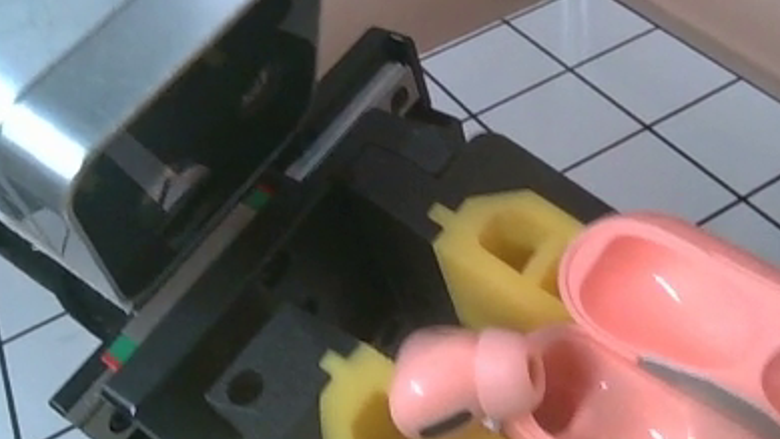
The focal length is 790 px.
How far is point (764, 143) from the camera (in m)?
0.59
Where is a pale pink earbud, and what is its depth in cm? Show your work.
Pixel: (458, 377)
Opposite edges: (392, 384), (544, 384)
Apparent size = 544 - 392 = 152 px
Actual size: about 2.1 cm
Depth = focal length * actual size / apparent size = 790 * 2.1 / 152 = 10.9 cm
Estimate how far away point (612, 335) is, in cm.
11.8
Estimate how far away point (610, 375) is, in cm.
11.9
